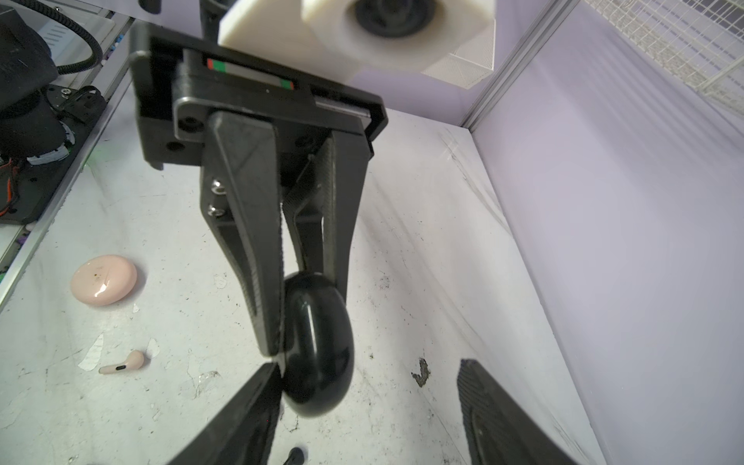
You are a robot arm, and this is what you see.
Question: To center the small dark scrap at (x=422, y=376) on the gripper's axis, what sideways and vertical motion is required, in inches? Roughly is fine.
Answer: right by 3, down by 9

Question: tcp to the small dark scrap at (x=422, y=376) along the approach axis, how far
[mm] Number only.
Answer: 164

